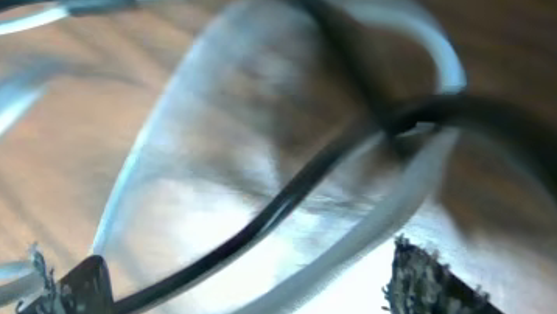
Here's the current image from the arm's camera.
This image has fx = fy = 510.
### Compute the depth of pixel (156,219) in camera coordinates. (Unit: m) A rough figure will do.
0.15

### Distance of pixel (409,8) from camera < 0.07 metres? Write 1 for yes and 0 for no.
0

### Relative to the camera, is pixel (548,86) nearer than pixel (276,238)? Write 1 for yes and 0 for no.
1

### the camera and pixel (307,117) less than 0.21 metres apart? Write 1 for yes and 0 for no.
1

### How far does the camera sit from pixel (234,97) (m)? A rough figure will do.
0.13

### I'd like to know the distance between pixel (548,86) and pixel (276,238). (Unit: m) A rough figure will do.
0.07

